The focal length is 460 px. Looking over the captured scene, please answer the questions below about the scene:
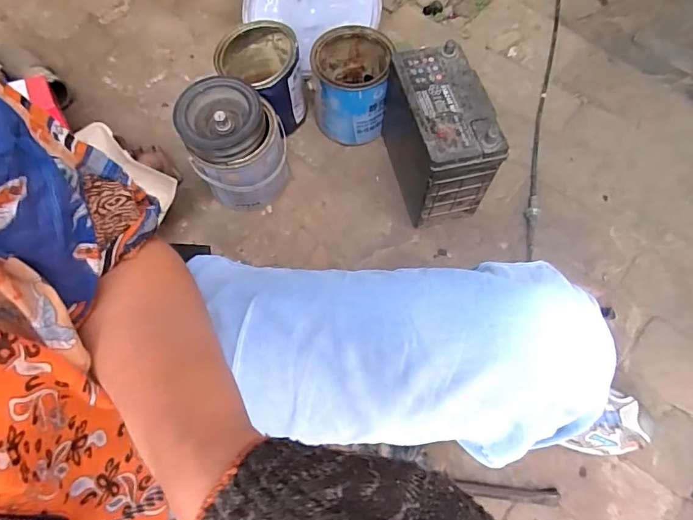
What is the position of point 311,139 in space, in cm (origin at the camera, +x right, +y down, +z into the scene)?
(-7.2, -25.0, 95.6)

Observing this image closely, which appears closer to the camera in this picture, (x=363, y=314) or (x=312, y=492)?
(x=312, y=492)

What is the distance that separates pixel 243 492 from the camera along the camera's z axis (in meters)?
0.148

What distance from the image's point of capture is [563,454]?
2.307 ft

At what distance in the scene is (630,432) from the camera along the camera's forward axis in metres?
0.660

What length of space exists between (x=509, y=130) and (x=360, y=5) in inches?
16.15

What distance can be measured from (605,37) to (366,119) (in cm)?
59.5

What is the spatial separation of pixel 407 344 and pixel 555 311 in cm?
9.5

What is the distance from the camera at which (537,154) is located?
913 millimetres

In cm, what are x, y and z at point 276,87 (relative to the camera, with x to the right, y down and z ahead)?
(-12.6, -31.0, 83.1)

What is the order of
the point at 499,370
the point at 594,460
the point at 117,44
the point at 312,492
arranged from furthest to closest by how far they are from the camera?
the point at 117,44, the point at 594,460, the point at 499,370, the point at 312,492

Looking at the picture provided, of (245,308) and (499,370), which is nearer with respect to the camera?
(499,370)

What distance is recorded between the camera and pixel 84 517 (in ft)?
1.009

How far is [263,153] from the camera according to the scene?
77.6 centimetres

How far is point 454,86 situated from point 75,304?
654 millimetres

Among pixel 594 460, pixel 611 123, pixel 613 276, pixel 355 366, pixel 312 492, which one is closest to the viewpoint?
pixel 312 492

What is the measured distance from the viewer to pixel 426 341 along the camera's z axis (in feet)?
1.008

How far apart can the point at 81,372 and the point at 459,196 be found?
0.655 metres

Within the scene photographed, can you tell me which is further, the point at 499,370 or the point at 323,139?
the point at 323,139

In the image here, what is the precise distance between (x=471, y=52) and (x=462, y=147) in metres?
0.461

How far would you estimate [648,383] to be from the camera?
74.8 cm

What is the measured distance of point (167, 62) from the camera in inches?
42.36

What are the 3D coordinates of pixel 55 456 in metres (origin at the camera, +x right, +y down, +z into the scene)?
(-0.172, 0.116, 0.274)
